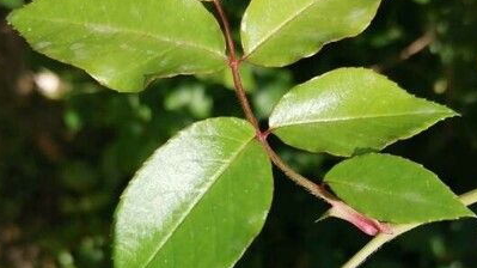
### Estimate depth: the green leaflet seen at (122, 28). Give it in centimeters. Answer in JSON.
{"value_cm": 26.8}

